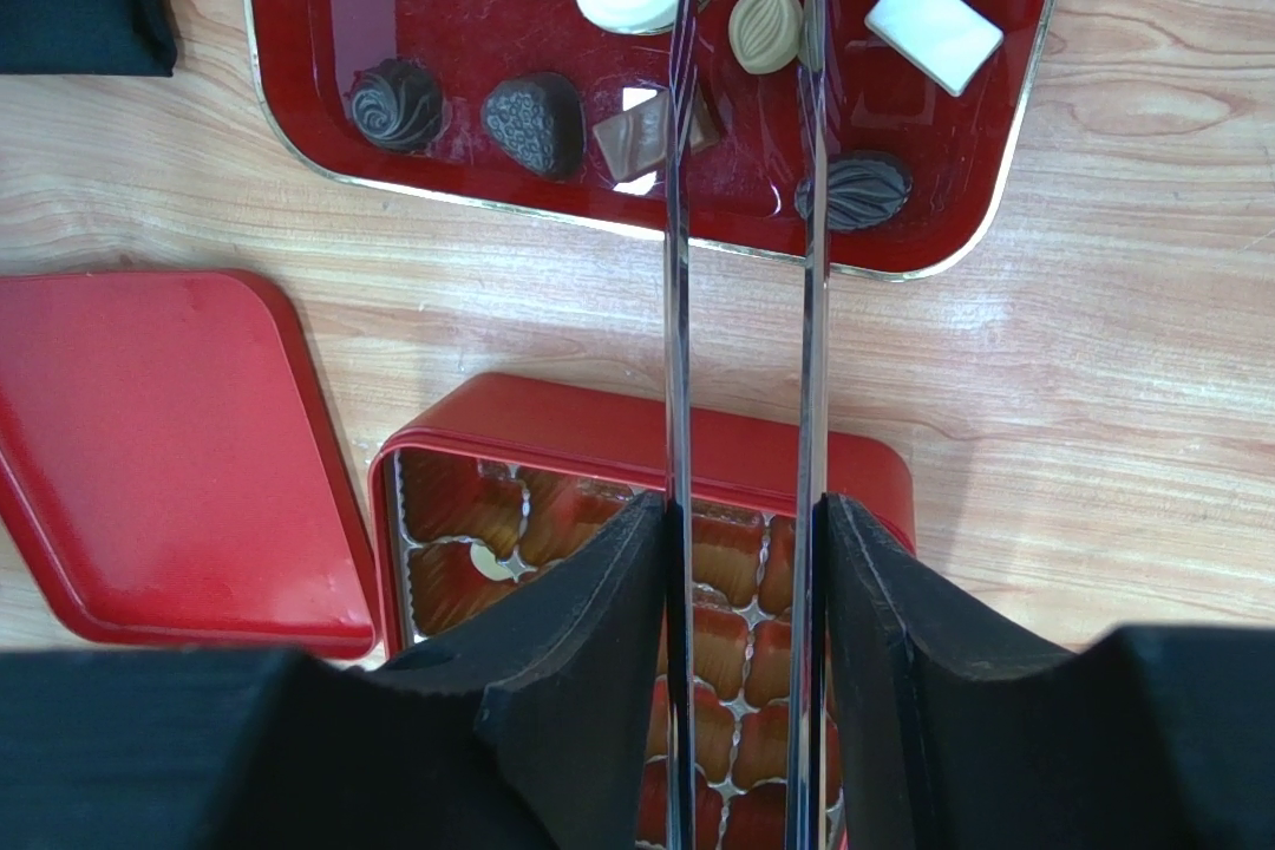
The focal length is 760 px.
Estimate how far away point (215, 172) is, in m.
0.283
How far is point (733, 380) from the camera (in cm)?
28.1
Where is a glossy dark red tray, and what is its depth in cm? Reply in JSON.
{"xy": [482, 43], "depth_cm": 24.6}
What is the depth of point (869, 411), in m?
0.276
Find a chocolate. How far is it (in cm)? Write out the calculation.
Location: (534, 108)
Endpoints: (530, 74), (536, 174)
Apparent size = sqrt((536 - 530)^2 + (174 - 74)^2) = 100 px
Physical size ≈ 3.0 cm
Depth = focal length * physical size / apparent size = 760 * 3.0 / 100 = 22.8 cm
